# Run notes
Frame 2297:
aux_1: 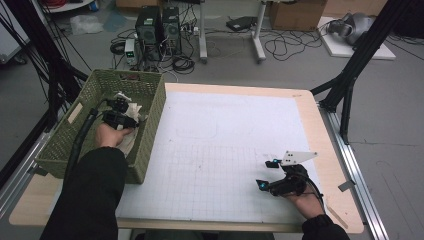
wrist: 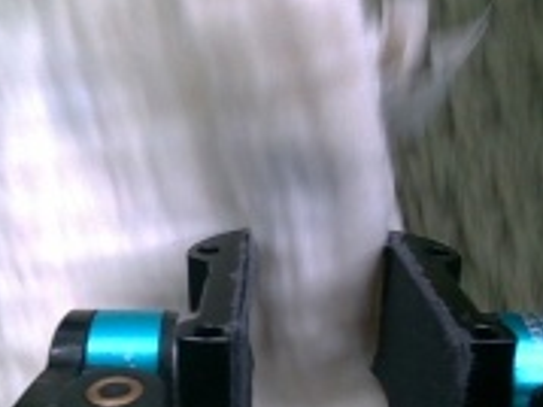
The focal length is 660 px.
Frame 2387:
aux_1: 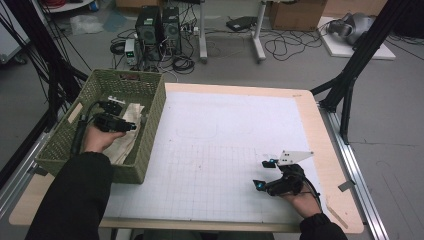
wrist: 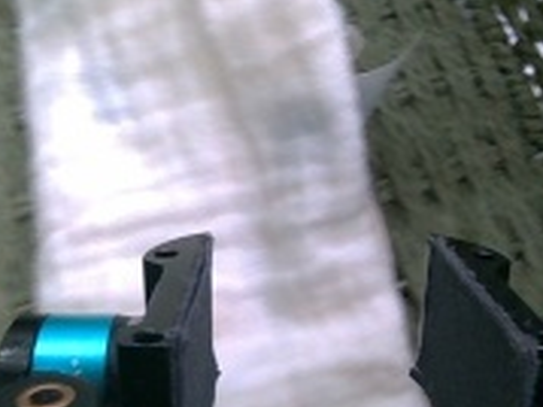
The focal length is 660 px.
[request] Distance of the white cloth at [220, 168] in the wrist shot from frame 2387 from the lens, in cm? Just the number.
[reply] 16.1
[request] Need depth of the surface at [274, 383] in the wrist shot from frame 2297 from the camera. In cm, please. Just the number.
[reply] 11.6
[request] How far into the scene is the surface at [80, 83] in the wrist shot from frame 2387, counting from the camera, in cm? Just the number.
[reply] 16.7
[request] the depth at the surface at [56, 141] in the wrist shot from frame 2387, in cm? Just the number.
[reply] 16.6
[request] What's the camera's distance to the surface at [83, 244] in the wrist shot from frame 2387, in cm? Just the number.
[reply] 15.8
